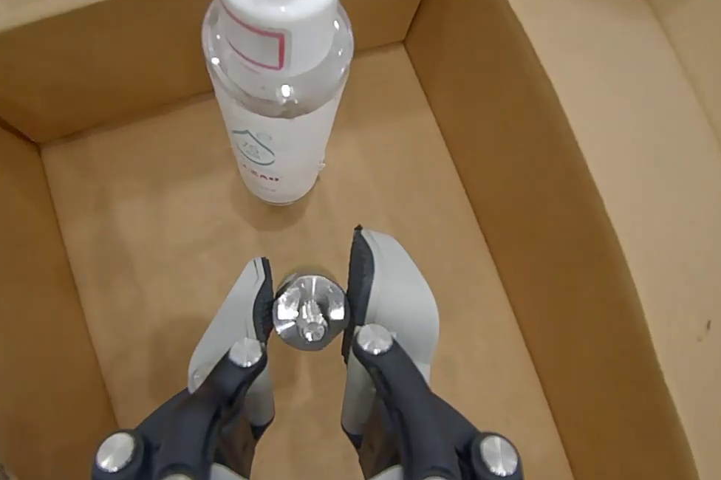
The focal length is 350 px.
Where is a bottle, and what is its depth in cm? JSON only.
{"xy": [275, 61], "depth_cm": 7.9}
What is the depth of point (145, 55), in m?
0.146
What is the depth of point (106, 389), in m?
0.162
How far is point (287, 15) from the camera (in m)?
0.069
